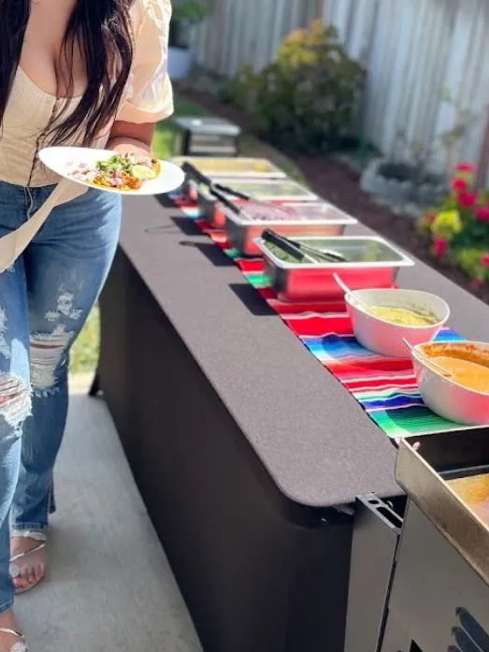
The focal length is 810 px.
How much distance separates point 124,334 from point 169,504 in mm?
549

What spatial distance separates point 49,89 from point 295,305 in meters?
0.78

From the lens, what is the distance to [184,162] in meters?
2.71

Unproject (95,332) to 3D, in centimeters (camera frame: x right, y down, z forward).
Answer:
(-65, 3, 357)

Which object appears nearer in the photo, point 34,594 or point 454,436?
point 454,436

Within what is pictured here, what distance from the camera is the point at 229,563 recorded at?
1.73 metres

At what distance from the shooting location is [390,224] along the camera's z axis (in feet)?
16.3

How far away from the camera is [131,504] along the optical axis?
2520 mm

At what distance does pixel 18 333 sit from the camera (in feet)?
5.62

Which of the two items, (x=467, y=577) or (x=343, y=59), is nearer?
(x=467, y=577)

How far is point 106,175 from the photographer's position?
5.48 ft

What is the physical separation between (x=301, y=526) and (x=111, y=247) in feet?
2.82

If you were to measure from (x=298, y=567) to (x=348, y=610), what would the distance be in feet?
0.42

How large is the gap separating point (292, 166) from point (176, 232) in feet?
12.0

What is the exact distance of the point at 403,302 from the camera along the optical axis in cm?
193

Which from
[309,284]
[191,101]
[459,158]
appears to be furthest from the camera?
[191,101]

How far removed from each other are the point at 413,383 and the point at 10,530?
1107 mm

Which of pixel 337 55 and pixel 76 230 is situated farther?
pixel 337 55

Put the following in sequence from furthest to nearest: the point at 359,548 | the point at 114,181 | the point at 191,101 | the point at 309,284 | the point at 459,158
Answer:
the point at 191,101 > the point at 459,158 > the point at 309,284 > the point at 114,181 > the point at 359,548

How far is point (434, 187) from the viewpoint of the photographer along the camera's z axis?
5.49 meters

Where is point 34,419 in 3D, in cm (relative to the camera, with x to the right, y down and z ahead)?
(-53, 24, 208)

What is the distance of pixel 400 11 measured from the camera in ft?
19.0

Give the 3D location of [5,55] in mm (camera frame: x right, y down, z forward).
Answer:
(-465, -525, 1529)
